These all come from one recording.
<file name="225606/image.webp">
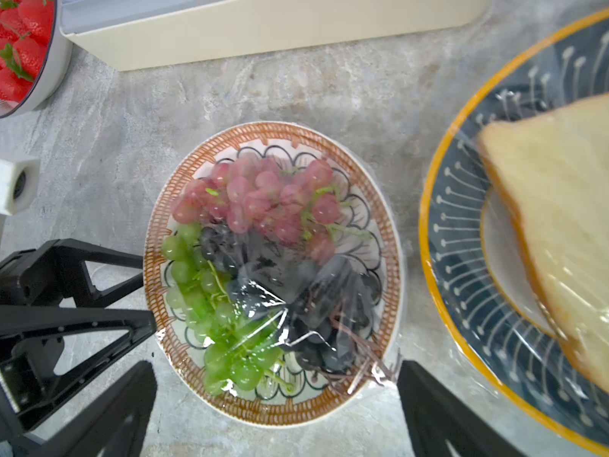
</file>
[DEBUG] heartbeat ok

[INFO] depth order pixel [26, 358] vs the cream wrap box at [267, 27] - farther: the cream wrap box at [267, 27]
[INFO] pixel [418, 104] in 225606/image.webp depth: 20.0 cm
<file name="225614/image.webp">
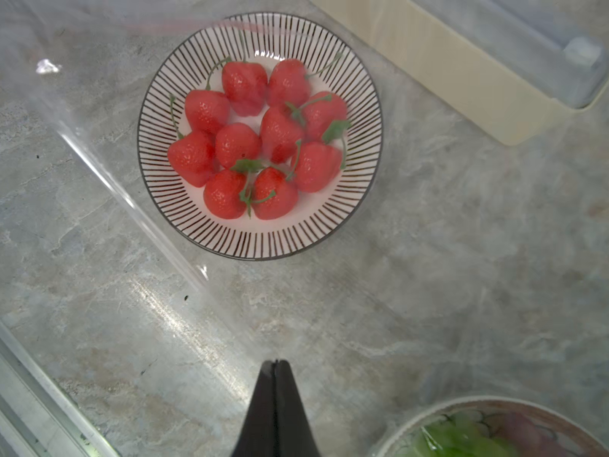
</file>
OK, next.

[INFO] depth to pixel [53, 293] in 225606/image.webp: 18.3 cm
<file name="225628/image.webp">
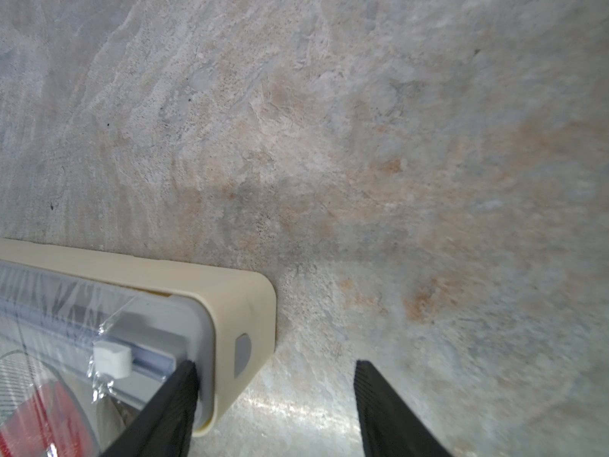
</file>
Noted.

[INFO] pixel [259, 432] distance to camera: 15.6 cm
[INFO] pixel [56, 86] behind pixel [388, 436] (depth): 14.7 cm
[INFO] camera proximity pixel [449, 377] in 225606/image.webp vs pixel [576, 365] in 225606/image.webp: pixel [576, 365] in 225606/image.webp
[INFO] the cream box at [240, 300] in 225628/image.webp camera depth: 11.5 cm
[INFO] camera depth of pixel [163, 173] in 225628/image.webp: 18.0 cm
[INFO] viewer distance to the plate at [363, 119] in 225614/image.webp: 22.7 cm
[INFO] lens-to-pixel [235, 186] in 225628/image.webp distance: 16.2 cm
